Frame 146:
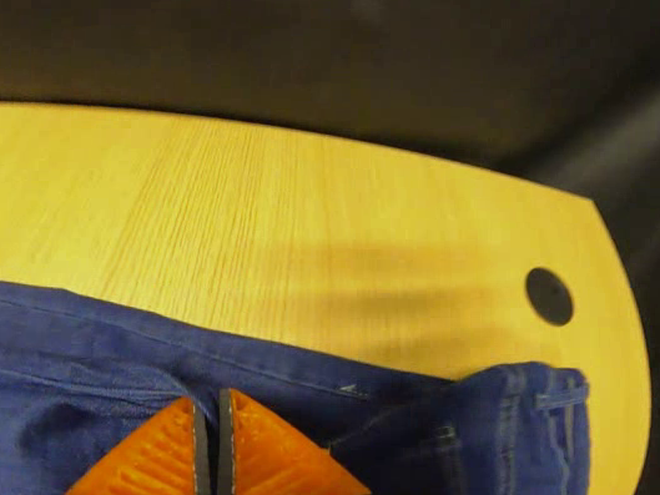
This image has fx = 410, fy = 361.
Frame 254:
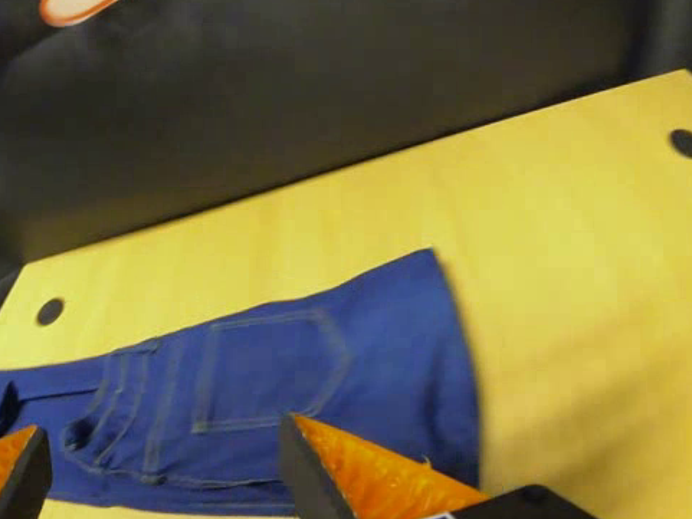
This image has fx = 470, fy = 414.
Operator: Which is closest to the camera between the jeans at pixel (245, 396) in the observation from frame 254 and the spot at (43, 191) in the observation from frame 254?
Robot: The jeans at pixel (245, 396) in the observation from frame 254
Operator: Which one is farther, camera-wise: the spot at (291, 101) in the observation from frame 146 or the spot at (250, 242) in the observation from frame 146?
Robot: The spot at (291, 101) in the observation from frame 146
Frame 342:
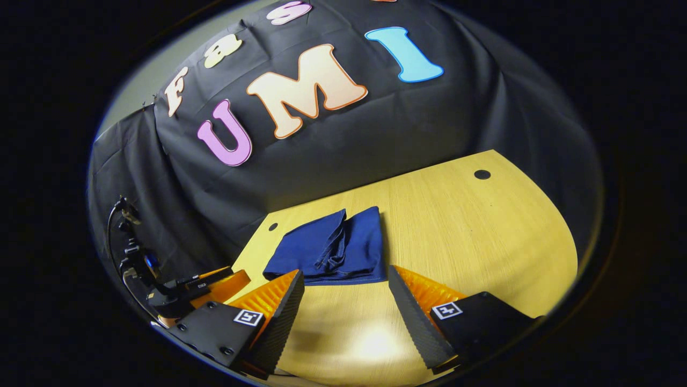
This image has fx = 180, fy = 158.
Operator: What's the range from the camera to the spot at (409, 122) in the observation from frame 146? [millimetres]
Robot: 355 mm
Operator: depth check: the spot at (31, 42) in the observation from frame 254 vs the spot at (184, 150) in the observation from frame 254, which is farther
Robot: The spot at (184, 150) in the observation from frame 254
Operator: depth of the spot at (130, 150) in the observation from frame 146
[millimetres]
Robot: 275 mm
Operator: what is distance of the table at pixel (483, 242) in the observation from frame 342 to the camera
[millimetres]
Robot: 260 mm
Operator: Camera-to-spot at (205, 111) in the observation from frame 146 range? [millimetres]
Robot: 325 mm
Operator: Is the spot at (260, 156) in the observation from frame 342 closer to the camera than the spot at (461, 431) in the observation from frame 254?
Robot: No
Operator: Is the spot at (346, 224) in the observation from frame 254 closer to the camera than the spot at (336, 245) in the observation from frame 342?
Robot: No
